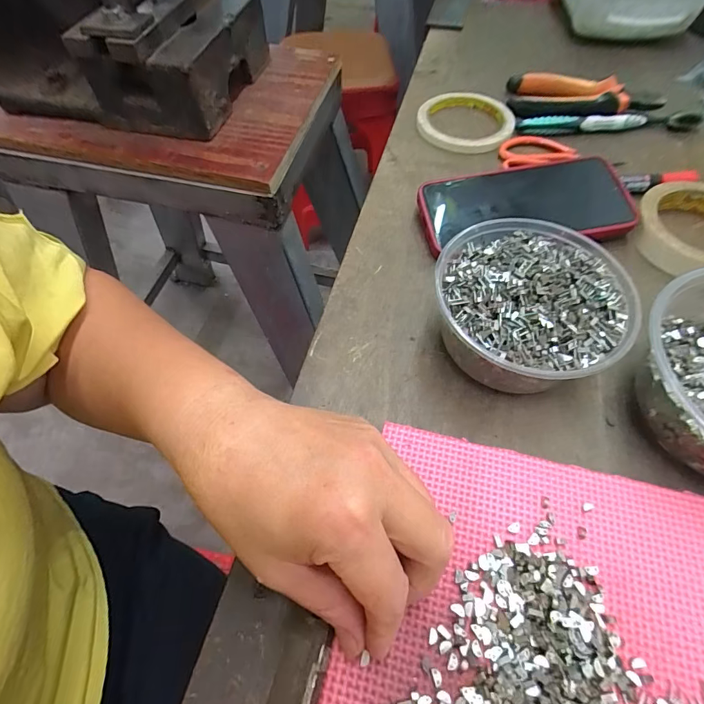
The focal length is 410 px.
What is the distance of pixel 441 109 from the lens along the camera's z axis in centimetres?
44.5

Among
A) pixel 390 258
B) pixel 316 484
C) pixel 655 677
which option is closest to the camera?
pixel 316 484

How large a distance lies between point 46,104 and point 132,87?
13.8 cm

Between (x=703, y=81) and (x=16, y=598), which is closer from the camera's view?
(x=16, y=598)

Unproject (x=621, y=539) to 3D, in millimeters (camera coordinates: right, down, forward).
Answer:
(138, 96, 211)

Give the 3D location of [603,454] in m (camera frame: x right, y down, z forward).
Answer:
(0.154, 0.063, 0.251)

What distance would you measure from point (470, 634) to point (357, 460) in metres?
0.11

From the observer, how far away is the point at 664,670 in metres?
0.18

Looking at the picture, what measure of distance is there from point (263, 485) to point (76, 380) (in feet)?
0.49

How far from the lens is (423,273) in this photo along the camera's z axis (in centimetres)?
32.6

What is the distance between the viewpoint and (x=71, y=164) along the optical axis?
49.2cm

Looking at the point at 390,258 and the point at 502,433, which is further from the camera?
the point at 390,258

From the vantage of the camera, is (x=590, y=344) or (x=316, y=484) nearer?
(x=316, y=484)

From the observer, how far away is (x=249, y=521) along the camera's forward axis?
156 mm

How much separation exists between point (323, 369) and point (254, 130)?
0.36 meters

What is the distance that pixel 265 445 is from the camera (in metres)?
0.17

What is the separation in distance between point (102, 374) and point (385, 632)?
188 millimetres

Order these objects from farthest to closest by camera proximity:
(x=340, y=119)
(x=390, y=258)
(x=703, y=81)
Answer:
(x=340, y=119) → (x=703, y=81) → (x=390, y=258)

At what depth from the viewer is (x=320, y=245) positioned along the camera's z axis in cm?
131.0

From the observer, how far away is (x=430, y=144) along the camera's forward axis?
40.9 cm

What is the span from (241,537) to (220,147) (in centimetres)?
45.7

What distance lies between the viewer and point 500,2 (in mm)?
579

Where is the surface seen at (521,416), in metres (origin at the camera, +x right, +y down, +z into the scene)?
(0.109, 0.041, 0.263)
